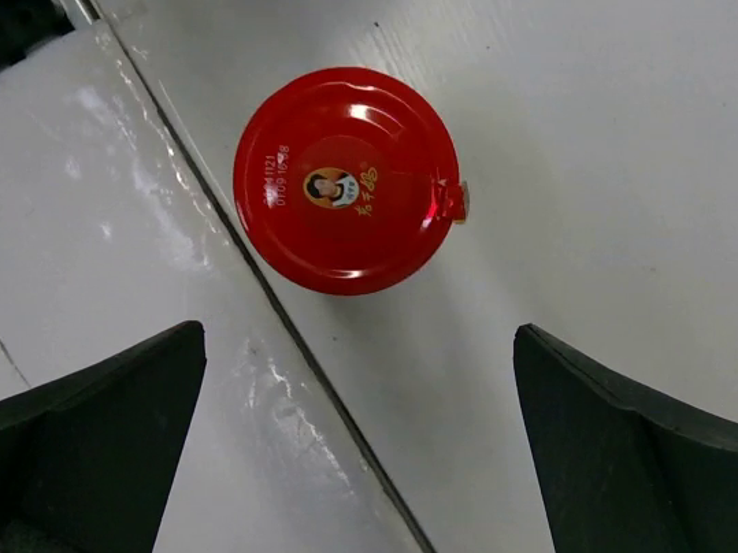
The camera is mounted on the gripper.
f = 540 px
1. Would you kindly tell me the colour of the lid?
Red
2. Is the surface at x=466, y=470 located more distant from the camera compared to the surface at x=289, y=158?
Yes
3. Camera distance of the point located at x=134, y=286?
0.296 metres
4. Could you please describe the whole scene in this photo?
A round red lid with a small portrait logo and printed numbers is seen from above on a whitish surface. A dark seam runs diagonally across the surface, with a glossy, scuffed panel on its left side. Two dark gripper fingers reach in from the lower left and lower right.
5. how about the surface at x=667, y=472, is it farther than 0.09 metres from the camera
No
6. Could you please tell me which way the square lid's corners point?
The lid is round rather than square, so it has no corners.
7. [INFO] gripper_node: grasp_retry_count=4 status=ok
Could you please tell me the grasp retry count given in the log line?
4 retries
